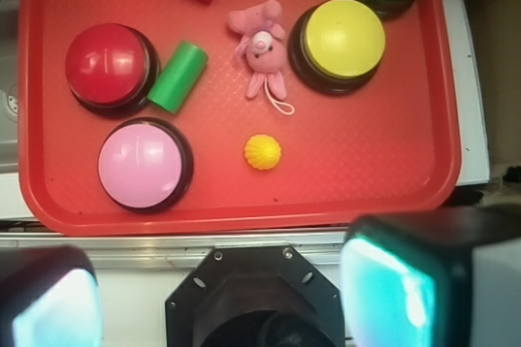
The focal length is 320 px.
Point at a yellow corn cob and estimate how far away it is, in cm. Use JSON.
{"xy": [263, 151], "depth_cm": 28.5}
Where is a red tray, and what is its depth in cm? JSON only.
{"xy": [412, 158], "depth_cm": 30.5}
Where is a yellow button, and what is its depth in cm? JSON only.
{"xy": [343, 38], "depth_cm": 27.1}
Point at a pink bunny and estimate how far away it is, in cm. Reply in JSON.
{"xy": [260, 51], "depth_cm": 27.5}
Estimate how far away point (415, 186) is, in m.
0.30
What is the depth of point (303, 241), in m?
0.28
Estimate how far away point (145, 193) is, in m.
0.27
